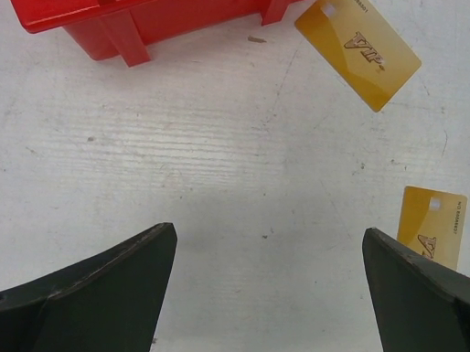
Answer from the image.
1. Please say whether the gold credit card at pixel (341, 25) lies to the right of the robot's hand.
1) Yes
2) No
1)
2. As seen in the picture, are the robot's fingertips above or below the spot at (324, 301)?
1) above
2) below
1)
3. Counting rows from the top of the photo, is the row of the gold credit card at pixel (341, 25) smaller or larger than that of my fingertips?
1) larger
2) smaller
2)
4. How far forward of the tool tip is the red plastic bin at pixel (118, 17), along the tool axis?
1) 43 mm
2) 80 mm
2)
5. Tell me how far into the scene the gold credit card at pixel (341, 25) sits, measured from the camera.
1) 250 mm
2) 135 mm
1)
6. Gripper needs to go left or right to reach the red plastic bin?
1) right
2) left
2)
